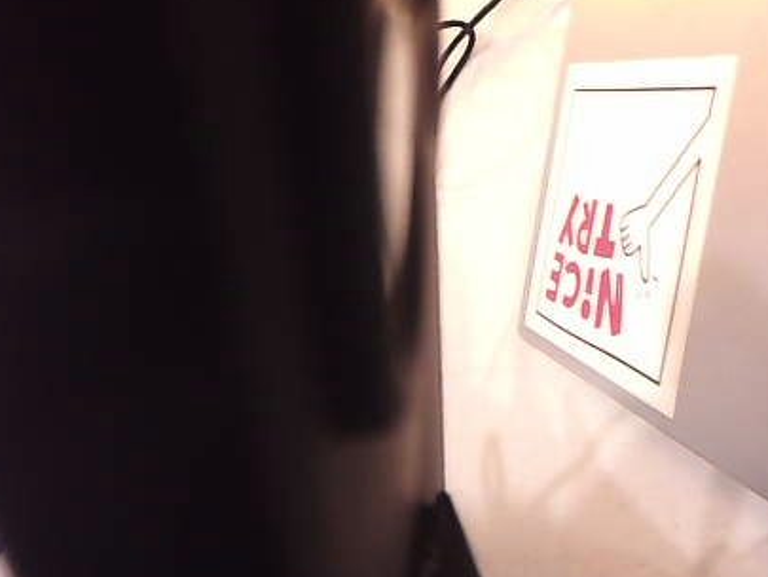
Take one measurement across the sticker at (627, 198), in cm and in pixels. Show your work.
Actual size ≈ 9.0 cm
Edges: (596, 371), (652, 61)
Size in the image = √((652 − 596)² + (371 − 61)²) = 315 px
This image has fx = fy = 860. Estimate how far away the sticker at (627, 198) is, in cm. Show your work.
Distance = focal length × actual size ÷ size in the image = 860 × 9.0 ÷ 315 = 24.6 cm
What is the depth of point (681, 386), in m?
0.21
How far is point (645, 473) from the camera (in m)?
0.26
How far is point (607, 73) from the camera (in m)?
0.27
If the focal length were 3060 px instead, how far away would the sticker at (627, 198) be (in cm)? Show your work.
Distance = focal length × actual size ÷ size in the image = 3060 × 9.0 ÷ 315 = 87.4 cm
